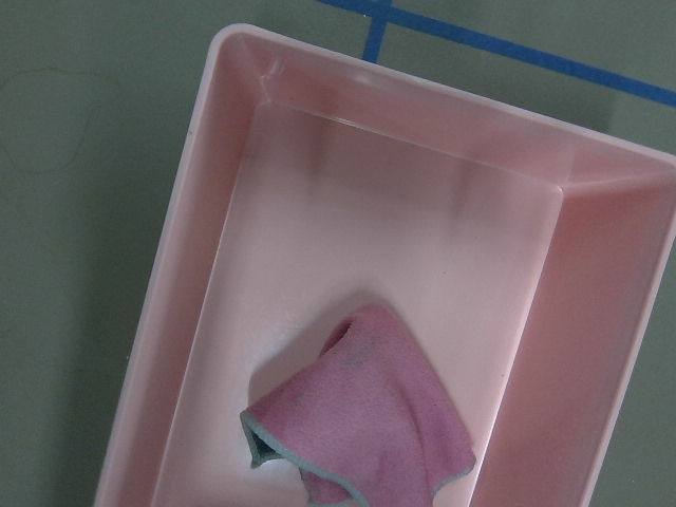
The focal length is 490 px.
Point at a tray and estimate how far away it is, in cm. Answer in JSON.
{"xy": [343, 182], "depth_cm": 33.2}
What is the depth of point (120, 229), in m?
0.329
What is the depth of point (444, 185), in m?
0.336
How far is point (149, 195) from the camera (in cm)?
32.7
